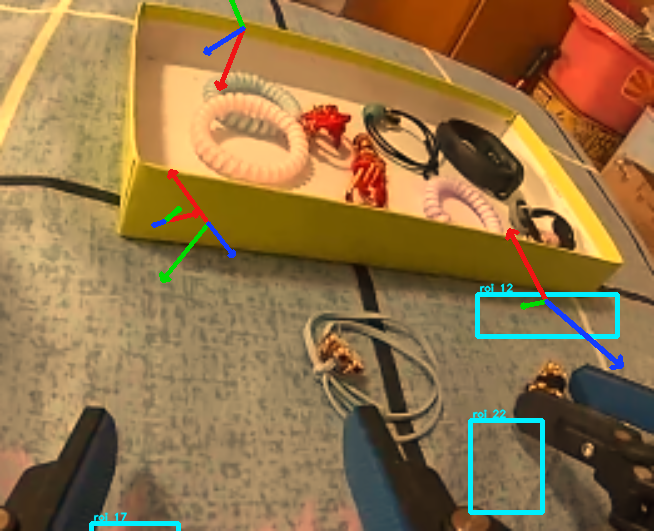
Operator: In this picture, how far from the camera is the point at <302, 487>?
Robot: Approximately 0.146 metres.
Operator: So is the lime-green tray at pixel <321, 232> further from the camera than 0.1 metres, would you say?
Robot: yes
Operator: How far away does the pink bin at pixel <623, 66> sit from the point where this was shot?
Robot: Around 0.965 metres.
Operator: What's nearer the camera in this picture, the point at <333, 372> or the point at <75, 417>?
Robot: It looks like the point at <75, 417> is nearer.
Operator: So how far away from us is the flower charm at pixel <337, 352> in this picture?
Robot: Maybe 0.170 metres.
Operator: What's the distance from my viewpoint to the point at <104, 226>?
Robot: Looks like 0.175 metres.
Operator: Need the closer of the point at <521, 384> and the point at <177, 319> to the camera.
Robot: The point at <177, 319>.
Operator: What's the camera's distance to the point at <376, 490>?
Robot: Somewhere near 0.096 metres.
